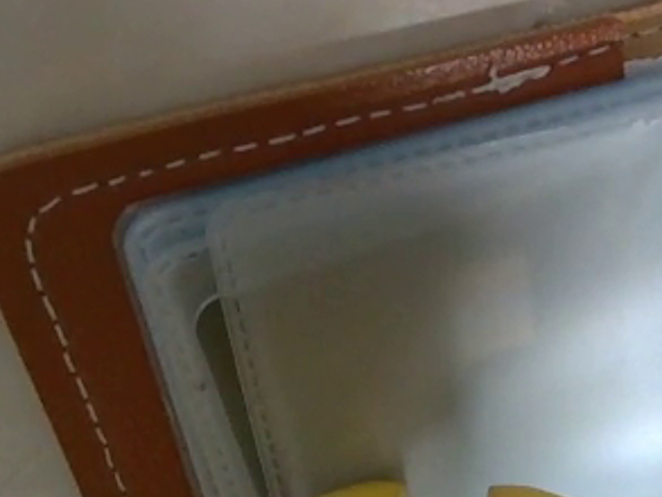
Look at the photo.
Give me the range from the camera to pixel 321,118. Pixel 321,118 sits about 7.4 cm away.
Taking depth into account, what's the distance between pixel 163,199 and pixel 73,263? My estimate is 0.9 cm.
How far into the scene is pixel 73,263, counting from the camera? It's 7.5 cm away.
